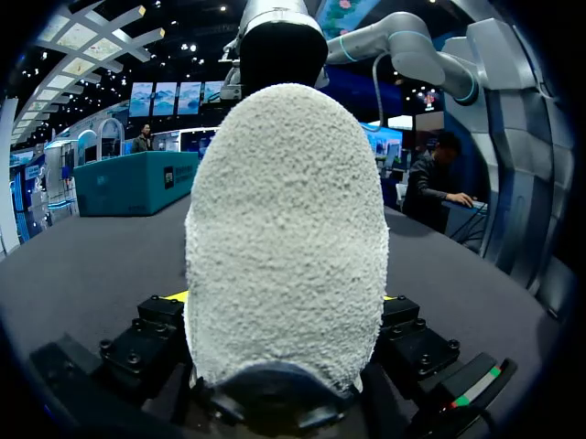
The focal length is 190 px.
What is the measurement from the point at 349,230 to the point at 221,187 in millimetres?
38

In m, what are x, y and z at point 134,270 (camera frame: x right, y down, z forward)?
(-0.175, 0.059, 0.166)

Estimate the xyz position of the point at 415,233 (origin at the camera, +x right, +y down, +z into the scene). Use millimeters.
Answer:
(246, 28, 312)

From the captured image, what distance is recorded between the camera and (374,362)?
5.4 centimetres

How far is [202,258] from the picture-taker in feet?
0.165

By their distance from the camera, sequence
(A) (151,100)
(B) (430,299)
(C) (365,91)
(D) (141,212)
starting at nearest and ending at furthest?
(B) (430,299)
(D) (141,212)
(C) (365,91)
(A) (151,100)

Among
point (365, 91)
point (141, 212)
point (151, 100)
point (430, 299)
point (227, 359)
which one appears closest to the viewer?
point (227, 359)

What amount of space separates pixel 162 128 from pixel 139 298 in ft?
18.500

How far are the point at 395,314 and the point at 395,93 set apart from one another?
4.431 meters

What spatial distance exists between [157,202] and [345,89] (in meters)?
3.484

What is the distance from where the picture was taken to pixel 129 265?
0.172 m

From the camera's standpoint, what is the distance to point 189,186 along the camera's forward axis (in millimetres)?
587

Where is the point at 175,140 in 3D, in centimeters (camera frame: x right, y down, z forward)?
(-299.6, -211.8, 428.9)

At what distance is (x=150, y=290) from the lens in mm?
143

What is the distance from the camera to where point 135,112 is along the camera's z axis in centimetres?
350.2

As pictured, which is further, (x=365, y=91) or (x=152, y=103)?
(x=152, y=103)

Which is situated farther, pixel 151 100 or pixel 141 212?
pixel 151 100

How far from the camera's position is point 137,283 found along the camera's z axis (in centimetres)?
14.6

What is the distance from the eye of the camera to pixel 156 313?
0.057 m

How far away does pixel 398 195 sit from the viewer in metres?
1.509

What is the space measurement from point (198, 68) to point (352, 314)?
19.109 ft

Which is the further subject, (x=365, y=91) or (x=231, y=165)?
(x=365, y=91)

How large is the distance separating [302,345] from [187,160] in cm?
63.2
